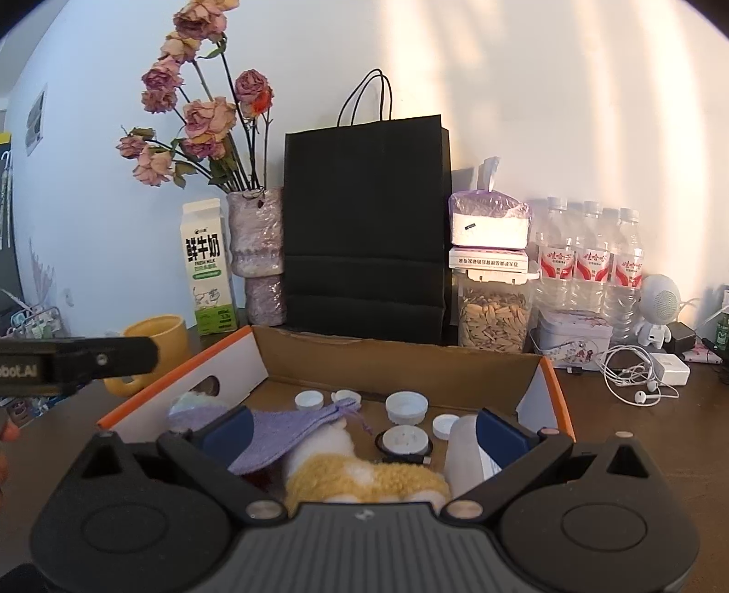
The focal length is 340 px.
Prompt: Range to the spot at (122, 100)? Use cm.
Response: 74.0

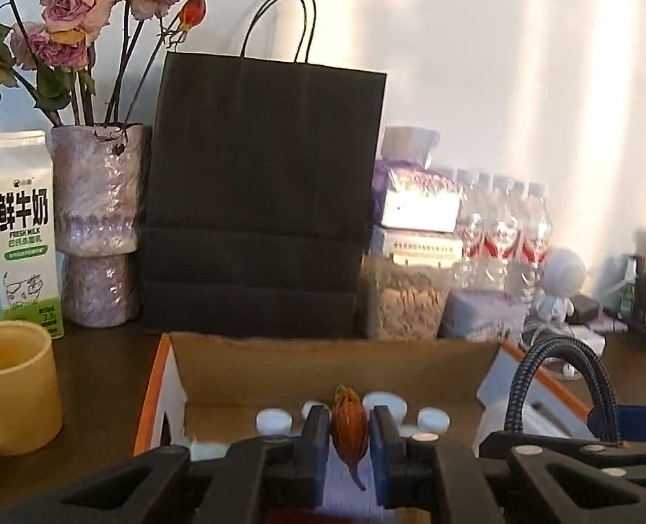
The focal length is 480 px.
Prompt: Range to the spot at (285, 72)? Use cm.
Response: 50.7

